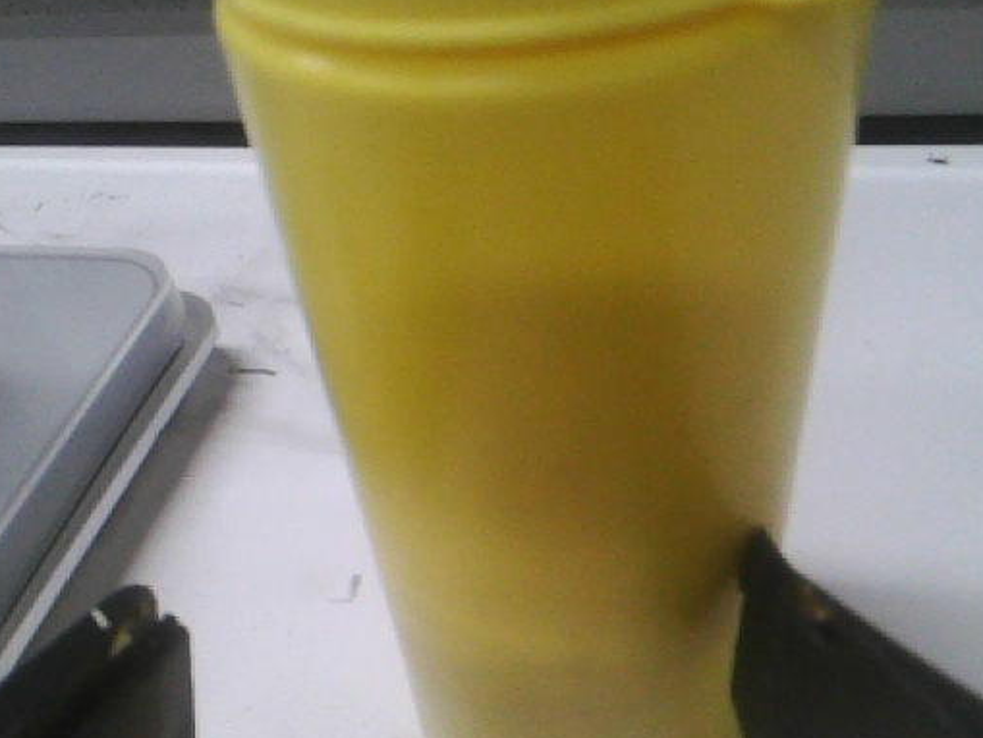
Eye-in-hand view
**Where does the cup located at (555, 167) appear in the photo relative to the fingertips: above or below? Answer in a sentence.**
The cup located at (555, 167) appears above the fingertips in the photo.

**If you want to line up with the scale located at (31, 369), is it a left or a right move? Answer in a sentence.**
To center on the scale located at (31, 369), the arm must translate left.

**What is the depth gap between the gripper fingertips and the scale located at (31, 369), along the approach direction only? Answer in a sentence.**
Moving straight along its axis, the tool tip reaches the level of the scale located at (31, 369) after 11.3 cm.

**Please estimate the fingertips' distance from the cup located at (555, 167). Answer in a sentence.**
From the fingertips, the distance to the cup located at (555, 167) comes to 6.4 cm.

